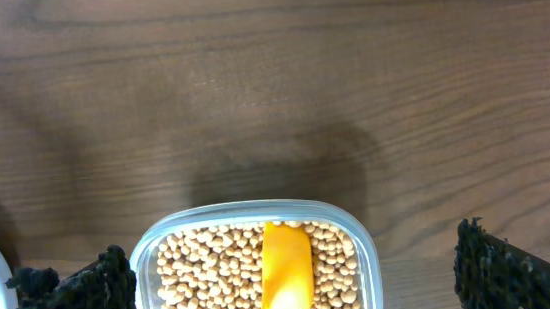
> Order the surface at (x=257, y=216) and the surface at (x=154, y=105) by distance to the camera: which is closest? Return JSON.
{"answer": "surface at (x=257, y=216)"}
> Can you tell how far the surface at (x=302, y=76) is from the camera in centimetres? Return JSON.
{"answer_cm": 26.6}
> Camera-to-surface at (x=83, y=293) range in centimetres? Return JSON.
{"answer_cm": 7.8}
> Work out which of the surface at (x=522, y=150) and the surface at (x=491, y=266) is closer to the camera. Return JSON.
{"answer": "surface at (x=491, y=266)"}
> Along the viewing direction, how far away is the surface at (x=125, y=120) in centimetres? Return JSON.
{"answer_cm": 28.2}
